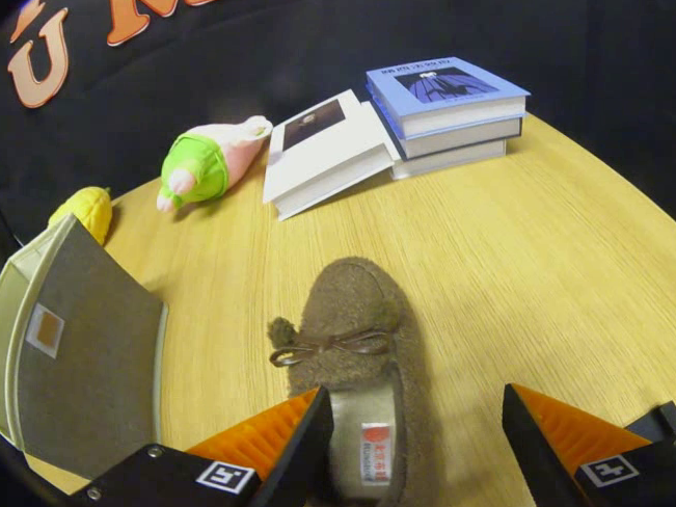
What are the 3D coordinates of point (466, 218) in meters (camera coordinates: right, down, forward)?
(0.127, -0.041, 0.321)

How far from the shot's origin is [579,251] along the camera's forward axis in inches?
9.60

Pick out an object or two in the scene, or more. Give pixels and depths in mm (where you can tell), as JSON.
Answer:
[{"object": "wooden table", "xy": [550, 260], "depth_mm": 249}, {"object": "storage box", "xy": [75, 355]}, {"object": "white book", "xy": [322, 152], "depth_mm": 407}, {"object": "brown fuzzy slipper", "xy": [353, 355], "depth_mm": 173}, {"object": "yellow toy", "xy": [90, 210]}]

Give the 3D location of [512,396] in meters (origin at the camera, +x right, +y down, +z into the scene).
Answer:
(0.070, 0.071, 0.118)

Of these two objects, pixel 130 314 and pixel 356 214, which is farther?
pixel 356 214

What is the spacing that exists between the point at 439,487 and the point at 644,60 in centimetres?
89.6

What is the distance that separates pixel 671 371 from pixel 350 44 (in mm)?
761

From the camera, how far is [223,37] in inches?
20.77

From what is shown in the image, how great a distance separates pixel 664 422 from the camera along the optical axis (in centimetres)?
11.5

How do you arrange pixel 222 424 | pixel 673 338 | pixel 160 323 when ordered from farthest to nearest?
1. pixel 160 323
2. pixel 222 424
3. pixel 673 338

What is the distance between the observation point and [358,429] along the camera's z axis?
142 millimetres

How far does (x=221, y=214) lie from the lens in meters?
0.48

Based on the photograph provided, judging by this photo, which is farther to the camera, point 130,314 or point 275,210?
point 275,210

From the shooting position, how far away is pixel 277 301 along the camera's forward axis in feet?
1.04

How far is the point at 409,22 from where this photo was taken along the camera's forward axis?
0.53m

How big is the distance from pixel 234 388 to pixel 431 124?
0.35 m

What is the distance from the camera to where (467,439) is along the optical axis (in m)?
0.17
